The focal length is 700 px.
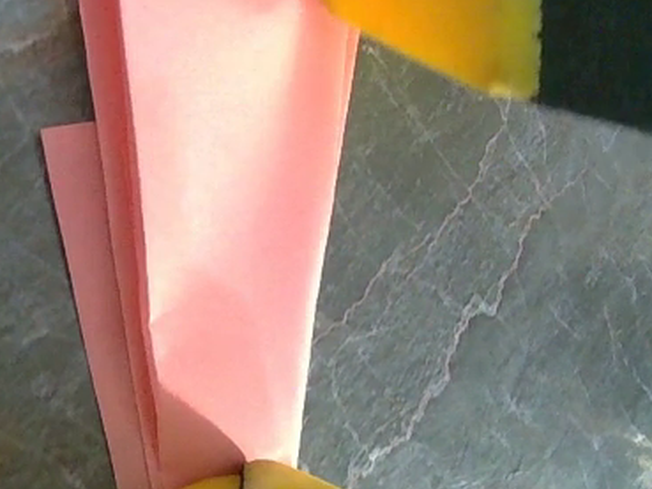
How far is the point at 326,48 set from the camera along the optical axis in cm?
10.0

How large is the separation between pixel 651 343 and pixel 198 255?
0.410 feet

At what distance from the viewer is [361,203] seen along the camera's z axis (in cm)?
10.9

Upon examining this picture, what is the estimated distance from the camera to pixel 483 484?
5.10 inches

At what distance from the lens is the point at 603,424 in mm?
157

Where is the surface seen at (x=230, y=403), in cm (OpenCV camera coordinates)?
(-1.3, 2.1, 9.1)

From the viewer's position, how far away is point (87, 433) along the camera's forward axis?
0.08 metres

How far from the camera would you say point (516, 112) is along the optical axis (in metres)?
0.14

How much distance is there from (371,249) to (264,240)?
0.074 feet

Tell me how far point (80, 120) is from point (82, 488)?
0.04m

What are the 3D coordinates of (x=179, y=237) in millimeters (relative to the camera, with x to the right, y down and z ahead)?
(-18, -1, 85)

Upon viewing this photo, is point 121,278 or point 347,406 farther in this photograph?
point 347,406

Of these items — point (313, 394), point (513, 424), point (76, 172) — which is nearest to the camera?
point (76, 172)

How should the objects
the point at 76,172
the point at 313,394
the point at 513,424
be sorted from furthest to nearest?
1. the point at 513,424
2. the point at 313,394
3. the point at 76,172

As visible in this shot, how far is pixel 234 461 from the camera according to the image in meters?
0.09

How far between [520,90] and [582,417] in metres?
0.09

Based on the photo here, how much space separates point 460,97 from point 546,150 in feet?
0.09

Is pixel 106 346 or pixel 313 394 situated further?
pixel 313 394

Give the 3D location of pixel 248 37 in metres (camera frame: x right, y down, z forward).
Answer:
(-0.010, -0.027, 0.091)

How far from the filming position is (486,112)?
0.425ft

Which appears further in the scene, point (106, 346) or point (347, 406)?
point (347, 406)

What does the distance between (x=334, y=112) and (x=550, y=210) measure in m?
0.06

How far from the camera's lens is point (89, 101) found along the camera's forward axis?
0.08 meters
